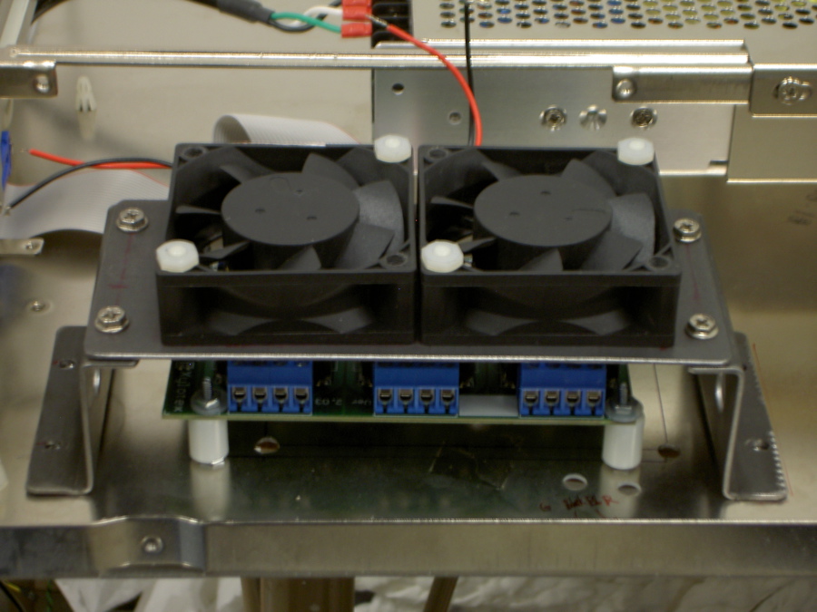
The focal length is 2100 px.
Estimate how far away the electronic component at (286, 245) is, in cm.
51.7
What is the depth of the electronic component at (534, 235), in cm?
51.7
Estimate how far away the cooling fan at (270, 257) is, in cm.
51.7
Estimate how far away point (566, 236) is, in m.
0.507
